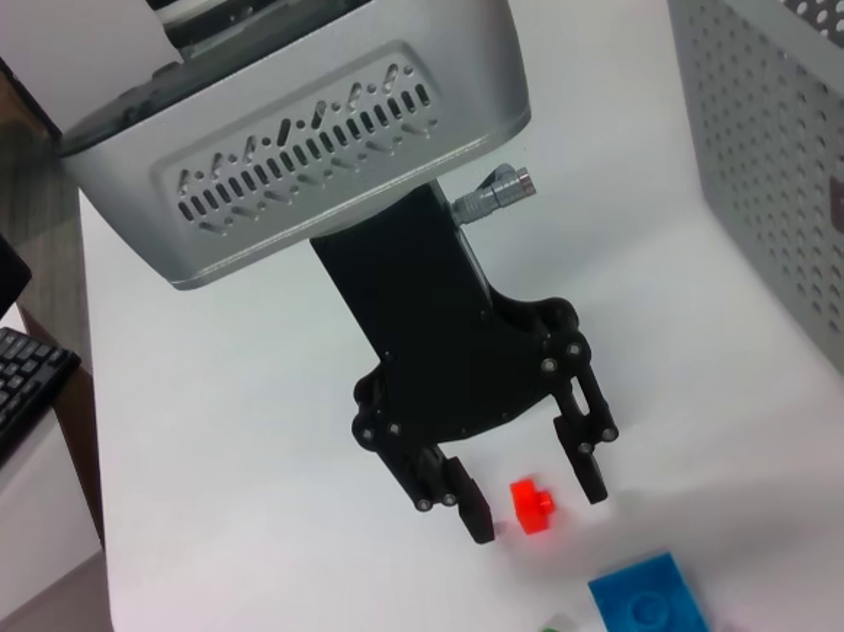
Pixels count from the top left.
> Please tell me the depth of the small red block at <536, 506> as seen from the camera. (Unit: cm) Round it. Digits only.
34
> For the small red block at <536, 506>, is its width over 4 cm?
no
